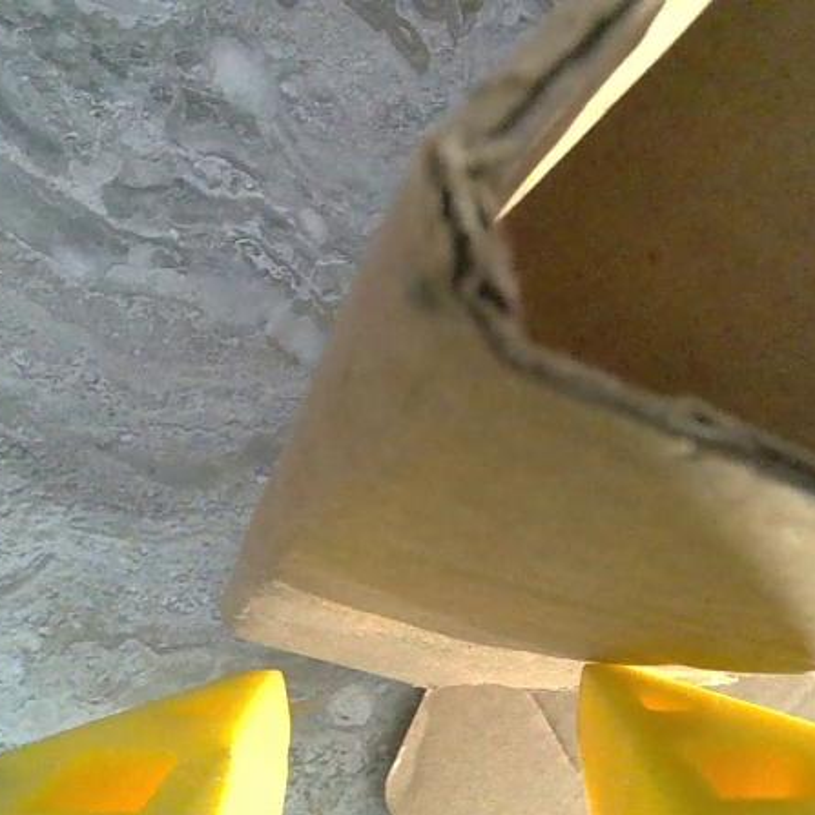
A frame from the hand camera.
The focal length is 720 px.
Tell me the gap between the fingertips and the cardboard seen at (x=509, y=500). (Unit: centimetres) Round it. 5
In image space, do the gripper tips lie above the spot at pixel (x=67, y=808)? yes
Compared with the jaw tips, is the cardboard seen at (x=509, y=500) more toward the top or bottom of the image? top
